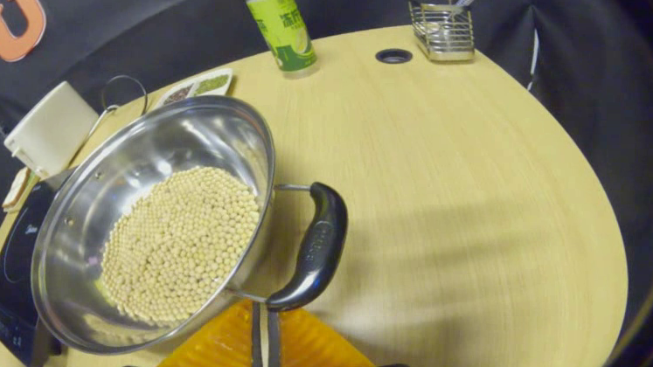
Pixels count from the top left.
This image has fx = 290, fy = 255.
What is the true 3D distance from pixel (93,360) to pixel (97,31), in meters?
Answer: 0.819 m
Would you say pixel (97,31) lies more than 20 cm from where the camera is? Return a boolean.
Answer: True
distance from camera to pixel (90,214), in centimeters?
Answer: Somewhere near 22.5 cm.
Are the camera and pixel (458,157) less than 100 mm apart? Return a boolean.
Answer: False
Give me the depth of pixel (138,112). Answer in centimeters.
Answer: It's roughly 48.6 cm from the lens.
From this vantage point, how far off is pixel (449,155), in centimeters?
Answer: It's roughly 23.2 cm from the lens.
